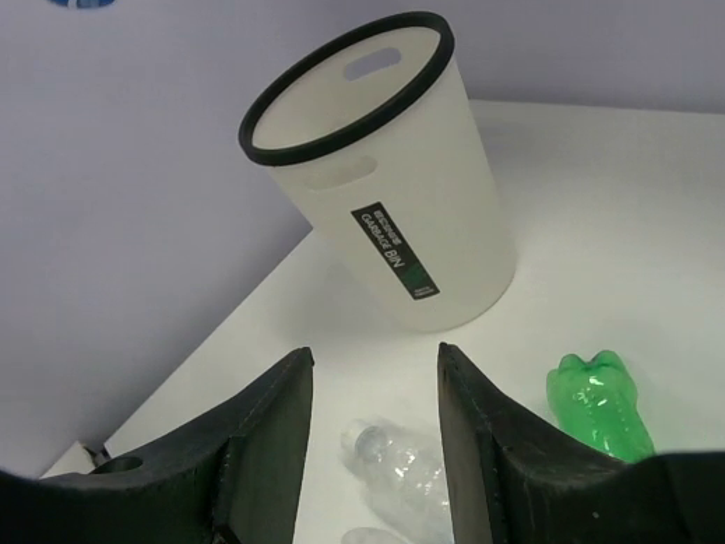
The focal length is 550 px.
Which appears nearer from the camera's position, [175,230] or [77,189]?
[77,189]

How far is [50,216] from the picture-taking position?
0.629 m

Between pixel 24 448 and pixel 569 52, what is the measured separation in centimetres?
82.2

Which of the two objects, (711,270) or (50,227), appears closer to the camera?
(711,270)

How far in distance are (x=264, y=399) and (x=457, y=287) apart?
0.415 meters

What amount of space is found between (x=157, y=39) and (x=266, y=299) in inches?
13.04

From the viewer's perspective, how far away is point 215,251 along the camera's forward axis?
2.478ft

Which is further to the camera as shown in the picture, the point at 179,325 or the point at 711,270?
the point at 179,325

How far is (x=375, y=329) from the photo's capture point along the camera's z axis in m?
0.598

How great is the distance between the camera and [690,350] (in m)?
0.414

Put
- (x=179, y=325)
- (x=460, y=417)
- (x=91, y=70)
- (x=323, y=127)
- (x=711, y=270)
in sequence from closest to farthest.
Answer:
(x=460, y=417), (x=711, y=270), (x=323, y=127), (x=91, y=70), (x=179, y=325)

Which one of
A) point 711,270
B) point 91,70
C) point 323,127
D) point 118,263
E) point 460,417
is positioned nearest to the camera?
point 460,417

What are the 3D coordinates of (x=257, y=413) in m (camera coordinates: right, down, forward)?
(-0.018, 0.025, 0.098)

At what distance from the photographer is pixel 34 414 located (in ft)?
2.211

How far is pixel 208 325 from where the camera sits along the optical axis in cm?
77.6

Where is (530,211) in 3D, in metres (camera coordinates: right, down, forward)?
(0.188, -0.067, 0.612)

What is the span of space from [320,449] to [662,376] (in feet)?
1.002

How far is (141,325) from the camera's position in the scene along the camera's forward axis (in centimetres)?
72.3

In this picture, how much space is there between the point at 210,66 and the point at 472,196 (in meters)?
0.400

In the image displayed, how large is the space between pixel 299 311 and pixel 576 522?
64.6 centimetres

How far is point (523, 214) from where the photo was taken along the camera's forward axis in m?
0.613

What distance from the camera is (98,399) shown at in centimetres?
71.4

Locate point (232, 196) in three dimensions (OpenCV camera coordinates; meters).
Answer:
(-0.172, -0.100, 0.748)
